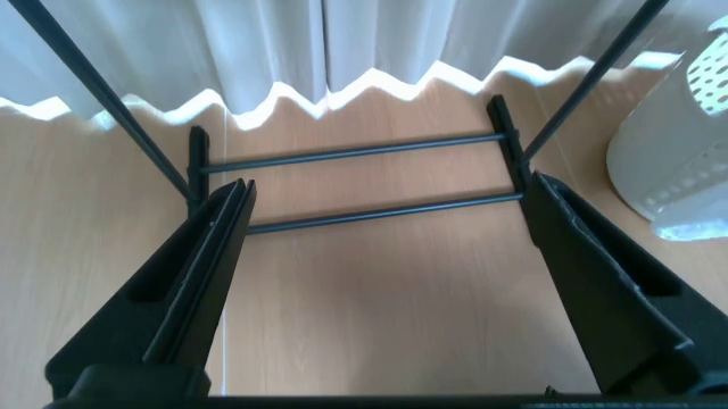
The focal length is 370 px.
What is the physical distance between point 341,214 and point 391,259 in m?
0.15

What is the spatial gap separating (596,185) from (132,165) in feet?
3.71

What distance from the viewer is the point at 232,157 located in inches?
36.24

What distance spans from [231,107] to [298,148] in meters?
0.19

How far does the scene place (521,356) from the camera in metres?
0.73

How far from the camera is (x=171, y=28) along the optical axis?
2.503 feet

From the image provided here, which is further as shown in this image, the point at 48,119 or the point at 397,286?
the point at 48,119

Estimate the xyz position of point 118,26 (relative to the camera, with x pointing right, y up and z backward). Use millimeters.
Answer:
(-464, 337, -720)

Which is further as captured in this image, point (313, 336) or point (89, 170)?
point (89, 170)

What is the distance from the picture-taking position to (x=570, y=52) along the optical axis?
3.187 ft

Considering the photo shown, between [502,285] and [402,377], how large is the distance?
0.28m

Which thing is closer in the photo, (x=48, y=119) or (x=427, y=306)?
(x=427, y=306)

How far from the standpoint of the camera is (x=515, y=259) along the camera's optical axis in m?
0.82

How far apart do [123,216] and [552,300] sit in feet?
3.16

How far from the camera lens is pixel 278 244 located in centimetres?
82.6

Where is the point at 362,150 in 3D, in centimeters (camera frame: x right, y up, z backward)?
(0.7, 12.5, -91.7)

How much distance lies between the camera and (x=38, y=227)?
837mm

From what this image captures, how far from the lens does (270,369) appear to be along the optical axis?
716 millimetres

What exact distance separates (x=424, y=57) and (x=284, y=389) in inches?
31.03

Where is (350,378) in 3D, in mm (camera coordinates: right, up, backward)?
(-16, -340, -710)

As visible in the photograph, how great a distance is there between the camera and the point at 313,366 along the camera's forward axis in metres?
0.72
